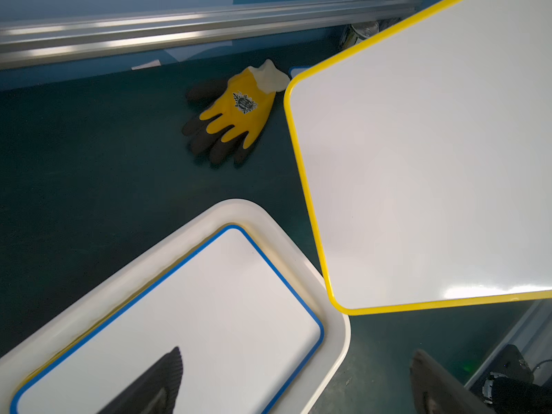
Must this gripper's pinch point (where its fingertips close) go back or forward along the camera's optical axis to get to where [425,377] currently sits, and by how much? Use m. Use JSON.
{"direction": "back", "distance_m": 0.018}

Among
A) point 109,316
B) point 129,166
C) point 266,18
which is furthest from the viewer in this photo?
point 266,18

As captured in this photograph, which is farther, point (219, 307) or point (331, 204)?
point (219, 307)

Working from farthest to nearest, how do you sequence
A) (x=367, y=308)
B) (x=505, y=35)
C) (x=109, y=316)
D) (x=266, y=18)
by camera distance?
(x=266, y=18), (x=109, y=316), (x=367, y=308), (x=505, y=35)

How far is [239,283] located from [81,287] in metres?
0.194

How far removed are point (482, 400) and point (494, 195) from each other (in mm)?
434

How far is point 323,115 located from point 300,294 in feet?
0.842

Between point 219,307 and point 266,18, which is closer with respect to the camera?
point 219,307

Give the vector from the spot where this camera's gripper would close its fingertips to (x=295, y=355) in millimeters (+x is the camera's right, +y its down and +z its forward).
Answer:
(21, 148, 235)

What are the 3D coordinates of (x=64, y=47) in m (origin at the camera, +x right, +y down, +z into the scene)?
(-0.278, -0.198, 0.342)

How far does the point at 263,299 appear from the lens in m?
0.344

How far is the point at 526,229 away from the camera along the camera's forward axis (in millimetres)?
147

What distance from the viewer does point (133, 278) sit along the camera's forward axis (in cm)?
30.6

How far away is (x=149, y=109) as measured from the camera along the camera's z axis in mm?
399

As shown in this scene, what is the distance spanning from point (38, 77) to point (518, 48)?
55.6 cm

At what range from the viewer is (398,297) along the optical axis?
0.622 ft

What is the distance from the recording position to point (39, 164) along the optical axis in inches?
13.45

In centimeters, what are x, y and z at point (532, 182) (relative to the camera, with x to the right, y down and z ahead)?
(17.3, -1.6, 14.2)

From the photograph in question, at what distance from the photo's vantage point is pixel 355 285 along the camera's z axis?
204mm

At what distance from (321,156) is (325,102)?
4.0cm

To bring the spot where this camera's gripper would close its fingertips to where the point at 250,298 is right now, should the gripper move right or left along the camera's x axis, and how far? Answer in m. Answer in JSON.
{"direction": "left", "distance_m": 0.044}

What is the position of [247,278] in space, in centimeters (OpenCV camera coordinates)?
(-4.1, 10.1, 34.9)

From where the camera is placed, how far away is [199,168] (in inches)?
15.15

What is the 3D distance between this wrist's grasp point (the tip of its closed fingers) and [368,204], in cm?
13.1

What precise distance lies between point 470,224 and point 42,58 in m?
0.519

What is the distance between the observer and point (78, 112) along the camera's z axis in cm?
37.4

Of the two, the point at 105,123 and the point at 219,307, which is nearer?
the point at 219,307
